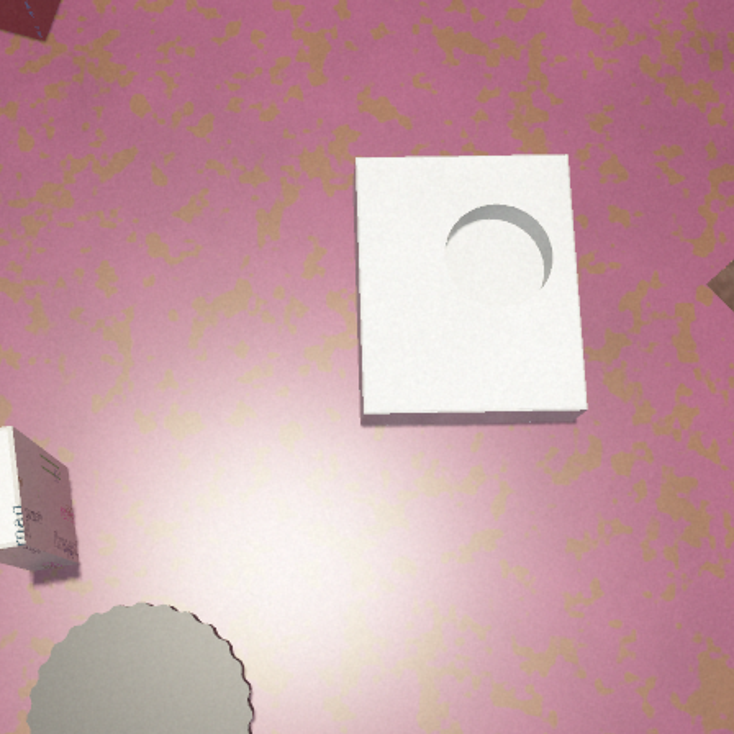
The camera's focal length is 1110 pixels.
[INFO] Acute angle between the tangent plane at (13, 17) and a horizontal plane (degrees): 90°
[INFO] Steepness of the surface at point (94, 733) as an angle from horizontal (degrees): 0°
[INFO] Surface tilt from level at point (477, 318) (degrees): 0°
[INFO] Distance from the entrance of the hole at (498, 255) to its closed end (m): 0.009 metres
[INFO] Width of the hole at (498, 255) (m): 0.024 metres
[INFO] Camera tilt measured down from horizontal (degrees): 76°
